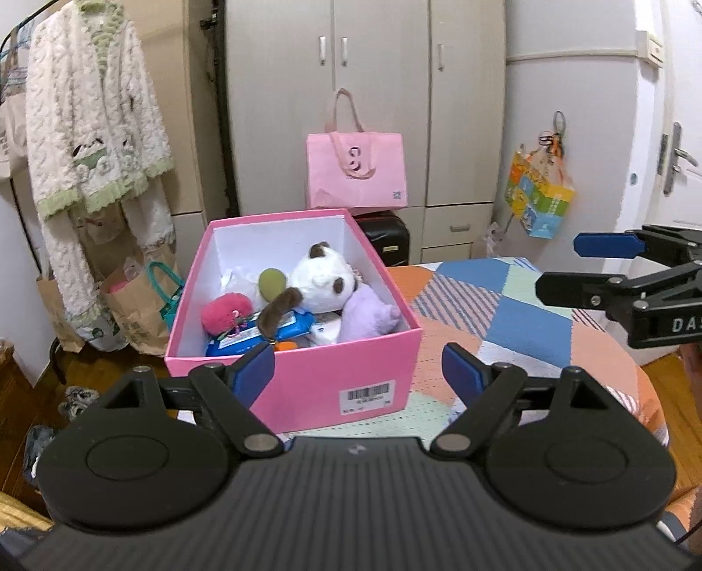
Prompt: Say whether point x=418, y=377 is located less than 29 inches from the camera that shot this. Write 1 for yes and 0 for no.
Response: 1

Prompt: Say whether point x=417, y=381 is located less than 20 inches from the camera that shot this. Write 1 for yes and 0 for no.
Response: 1

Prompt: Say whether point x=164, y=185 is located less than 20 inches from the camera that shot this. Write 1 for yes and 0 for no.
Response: 0

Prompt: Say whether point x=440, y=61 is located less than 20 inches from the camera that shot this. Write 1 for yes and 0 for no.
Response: 0

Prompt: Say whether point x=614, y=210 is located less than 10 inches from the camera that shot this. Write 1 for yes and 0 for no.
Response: 0

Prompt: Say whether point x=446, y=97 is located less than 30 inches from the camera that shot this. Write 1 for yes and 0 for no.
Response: 0

